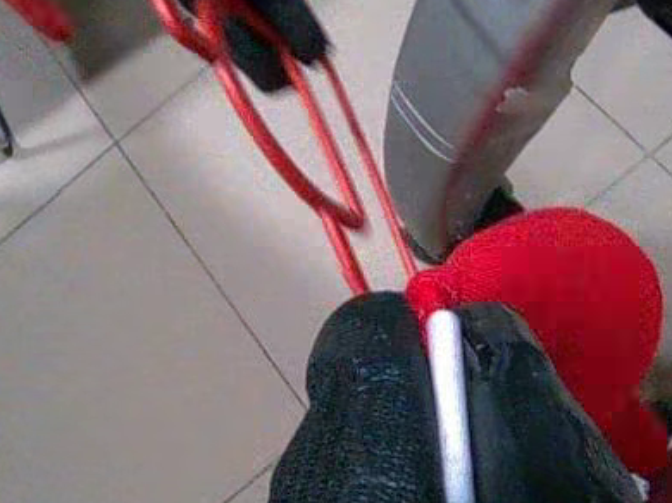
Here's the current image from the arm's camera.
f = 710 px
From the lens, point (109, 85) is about 115 cm away.
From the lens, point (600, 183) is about 89 cm away.
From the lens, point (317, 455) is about 6 cm away.
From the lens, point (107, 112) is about 113 cm away.
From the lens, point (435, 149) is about 43 cm away.
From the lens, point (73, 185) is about 110 cm away.
